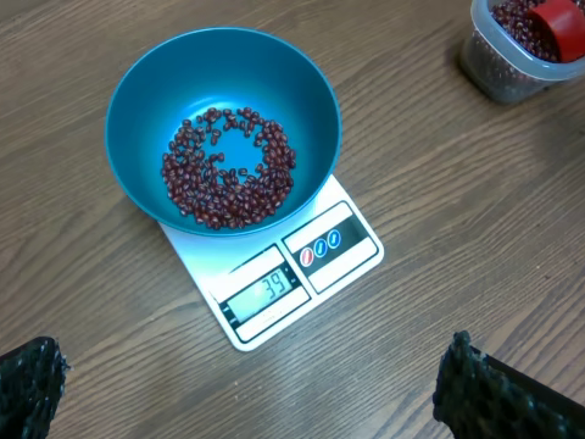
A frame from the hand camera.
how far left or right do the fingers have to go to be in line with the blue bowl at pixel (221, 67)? 3.0 centimetres left, approximately.
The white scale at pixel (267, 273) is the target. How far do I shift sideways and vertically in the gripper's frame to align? It's 0.9 centimetres right and 11.3 centimetres down in the gripper's frame.
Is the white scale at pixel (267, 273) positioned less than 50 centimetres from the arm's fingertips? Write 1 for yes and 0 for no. 1
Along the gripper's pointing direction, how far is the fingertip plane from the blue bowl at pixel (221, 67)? Approximately 28.2 centimetres.
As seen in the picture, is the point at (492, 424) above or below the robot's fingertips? The point at (492, 424) appears below the robot's fingertips in the picture.
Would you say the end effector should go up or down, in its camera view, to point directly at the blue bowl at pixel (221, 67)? The gripper should go up.
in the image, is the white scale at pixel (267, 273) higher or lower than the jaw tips The white scale at pixel (267, 273) is higher in the image.
